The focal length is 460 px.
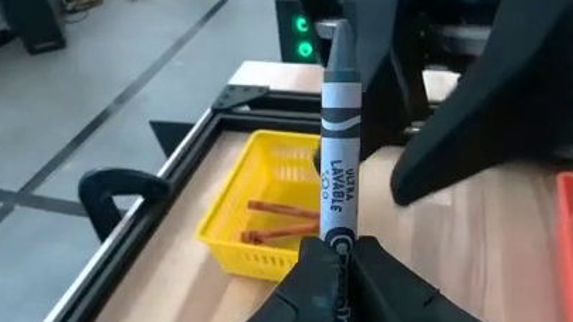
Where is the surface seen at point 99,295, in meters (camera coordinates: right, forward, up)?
(-0.155, 0.382, -0.113)

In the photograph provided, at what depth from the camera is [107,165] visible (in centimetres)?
201.1

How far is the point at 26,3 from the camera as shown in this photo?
9.612 feet

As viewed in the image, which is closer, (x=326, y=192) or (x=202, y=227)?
(x=326, y=192)

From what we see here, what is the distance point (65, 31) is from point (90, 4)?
0.438 m

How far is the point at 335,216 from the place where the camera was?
9.9cm

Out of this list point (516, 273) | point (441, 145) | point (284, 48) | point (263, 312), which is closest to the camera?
point (263, 312)

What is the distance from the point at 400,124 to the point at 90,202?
387 mm

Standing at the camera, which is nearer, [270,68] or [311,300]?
[311,300]

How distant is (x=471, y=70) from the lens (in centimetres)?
14.1

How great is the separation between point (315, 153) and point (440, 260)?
6.07 inches

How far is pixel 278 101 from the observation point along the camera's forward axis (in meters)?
0.597

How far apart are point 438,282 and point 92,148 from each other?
80.06 inches

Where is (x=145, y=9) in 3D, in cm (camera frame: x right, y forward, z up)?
(-105.9, 353.5, 113.8)

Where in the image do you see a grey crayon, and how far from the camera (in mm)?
[338,178], 98 mm

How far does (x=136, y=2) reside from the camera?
3.700 meters

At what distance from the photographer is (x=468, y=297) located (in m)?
0.357

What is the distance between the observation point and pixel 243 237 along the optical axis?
1.356 feet

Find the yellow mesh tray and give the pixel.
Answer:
(216,237)
